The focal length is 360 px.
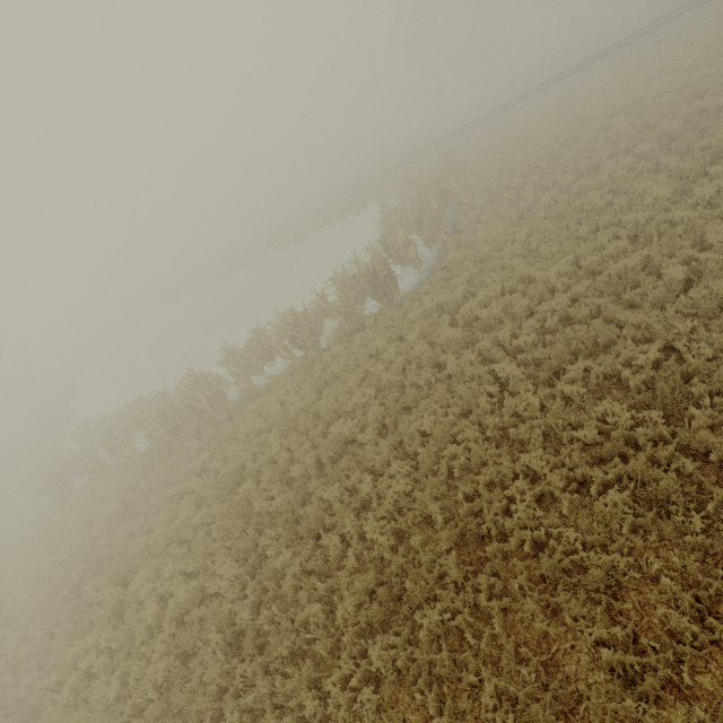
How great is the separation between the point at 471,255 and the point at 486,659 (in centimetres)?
1235

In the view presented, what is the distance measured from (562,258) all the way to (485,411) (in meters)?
6.08

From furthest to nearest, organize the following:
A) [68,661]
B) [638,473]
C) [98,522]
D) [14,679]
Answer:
1. [98,522]
2. [14,679]
3. [68,661]
4. [638,473]

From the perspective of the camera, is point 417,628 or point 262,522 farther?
point 262,522

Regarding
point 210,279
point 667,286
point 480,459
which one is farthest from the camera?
point 210,279

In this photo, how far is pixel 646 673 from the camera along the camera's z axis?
431 cm

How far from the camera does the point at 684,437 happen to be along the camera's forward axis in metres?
6.05

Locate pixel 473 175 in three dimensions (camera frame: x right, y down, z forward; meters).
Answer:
(6.52, -10.77, 20.95)

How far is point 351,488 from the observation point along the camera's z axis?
9133 millimetres

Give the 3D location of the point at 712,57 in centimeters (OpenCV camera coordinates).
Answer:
(1531, -1329, 1578)

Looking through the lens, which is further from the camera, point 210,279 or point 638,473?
point 210,279

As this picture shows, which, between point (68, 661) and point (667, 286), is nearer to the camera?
point (667, 286)

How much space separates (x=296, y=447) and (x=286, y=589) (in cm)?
419

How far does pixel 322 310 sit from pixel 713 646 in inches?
600

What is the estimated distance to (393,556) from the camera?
22.0ft

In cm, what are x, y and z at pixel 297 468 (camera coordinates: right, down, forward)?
(-188, 314, 1064)

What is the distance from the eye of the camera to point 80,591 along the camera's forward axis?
11922 mm

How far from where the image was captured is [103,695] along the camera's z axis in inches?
331

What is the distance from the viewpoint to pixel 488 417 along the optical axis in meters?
8.60

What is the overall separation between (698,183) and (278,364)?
54.2 feet

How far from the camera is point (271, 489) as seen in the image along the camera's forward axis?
10672 mm
